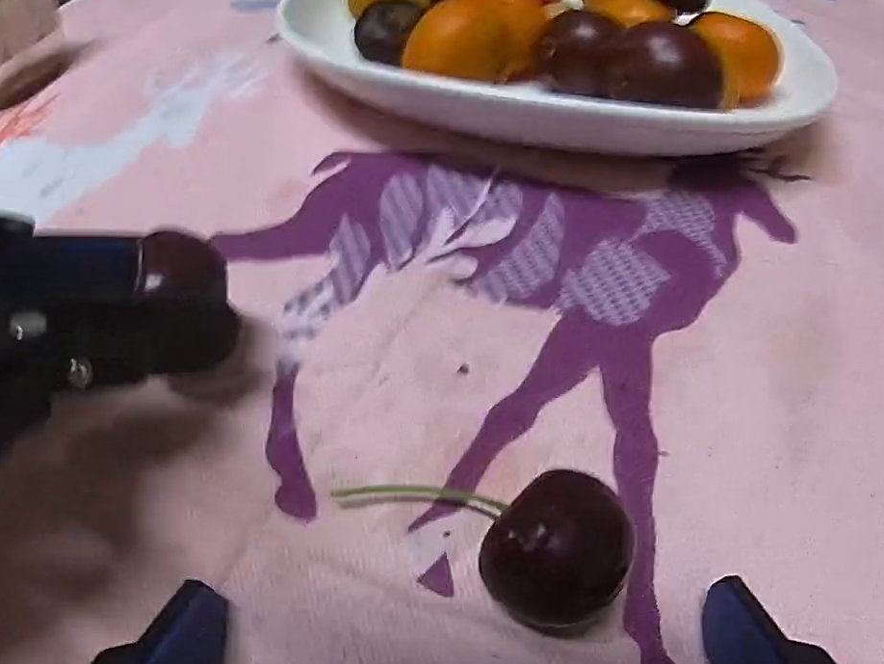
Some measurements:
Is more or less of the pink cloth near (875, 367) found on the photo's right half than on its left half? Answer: more
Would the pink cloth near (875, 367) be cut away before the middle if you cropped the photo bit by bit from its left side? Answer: no
